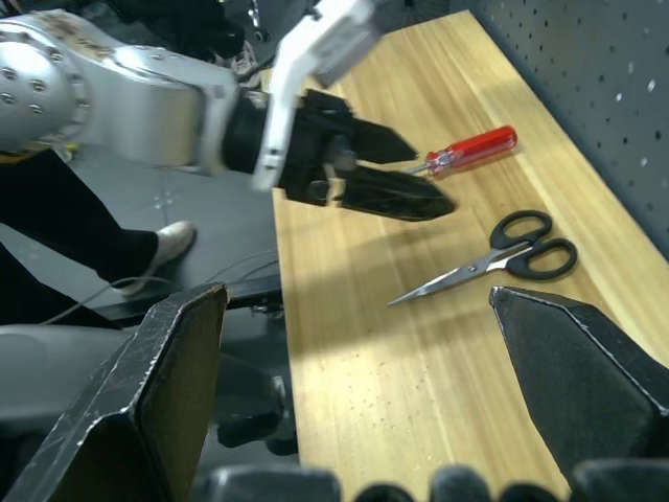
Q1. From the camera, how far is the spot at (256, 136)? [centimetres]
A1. The spot at (256, 136) sits about 24.3 cm away.

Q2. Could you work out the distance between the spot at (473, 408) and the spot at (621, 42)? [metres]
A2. It comes to 0.291 m.

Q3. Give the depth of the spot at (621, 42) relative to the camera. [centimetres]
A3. It's roughly 30.6 cm from the lens.

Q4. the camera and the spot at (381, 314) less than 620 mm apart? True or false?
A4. true

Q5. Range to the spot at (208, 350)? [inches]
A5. Around 3.4 in.

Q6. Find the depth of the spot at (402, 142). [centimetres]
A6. Maybe 32.1 cm.

